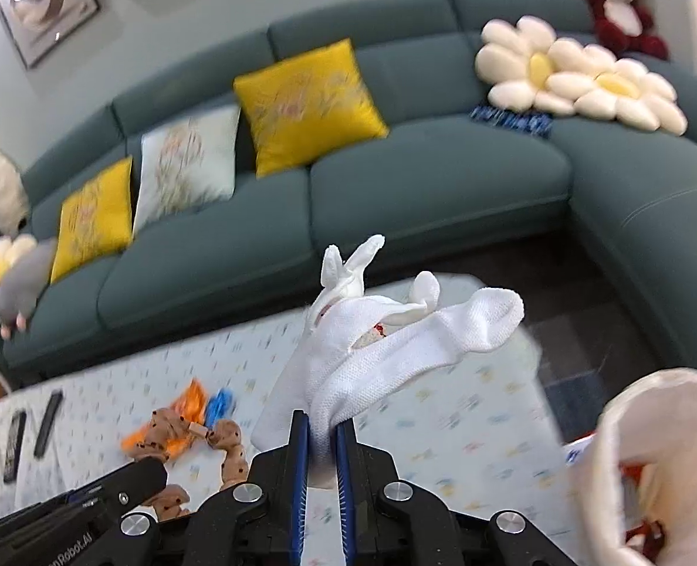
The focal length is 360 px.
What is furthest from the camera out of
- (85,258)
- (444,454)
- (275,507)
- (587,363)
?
(85,258)

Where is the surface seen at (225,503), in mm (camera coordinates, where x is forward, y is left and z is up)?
(67, 27, -48)

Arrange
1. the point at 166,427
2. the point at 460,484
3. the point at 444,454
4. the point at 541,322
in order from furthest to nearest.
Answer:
1. the point at 541,322
2. the point at 444,454
3. the point at 460,484
4. the point at 166,427

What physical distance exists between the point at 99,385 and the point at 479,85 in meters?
1.44

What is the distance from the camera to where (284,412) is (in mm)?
119

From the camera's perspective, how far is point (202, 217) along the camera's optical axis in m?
1.01

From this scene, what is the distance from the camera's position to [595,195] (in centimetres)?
70.5

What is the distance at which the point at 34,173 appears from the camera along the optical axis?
49.08 inches

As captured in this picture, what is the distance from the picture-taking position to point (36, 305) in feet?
3.33

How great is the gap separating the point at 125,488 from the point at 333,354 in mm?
105

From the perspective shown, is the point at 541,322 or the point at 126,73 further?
the point at 126,73

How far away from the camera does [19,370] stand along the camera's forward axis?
37.87 inches

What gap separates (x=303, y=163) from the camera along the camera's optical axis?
1.12 metres

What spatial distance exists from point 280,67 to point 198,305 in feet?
2.78

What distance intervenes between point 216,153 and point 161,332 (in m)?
0.59

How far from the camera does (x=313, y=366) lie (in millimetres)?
119

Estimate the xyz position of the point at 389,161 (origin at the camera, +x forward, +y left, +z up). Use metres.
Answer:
(0.933, -0.112, 0.327)

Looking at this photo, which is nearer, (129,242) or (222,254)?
(222,254)

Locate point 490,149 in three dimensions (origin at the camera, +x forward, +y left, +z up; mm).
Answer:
(869, -376, 360)

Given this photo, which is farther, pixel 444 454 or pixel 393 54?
pixel 393 54

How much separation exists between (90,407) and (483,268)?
1119mm

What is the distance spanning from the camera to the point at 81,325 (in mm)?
933

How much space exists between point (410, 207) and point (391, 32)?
83.1 centimetres
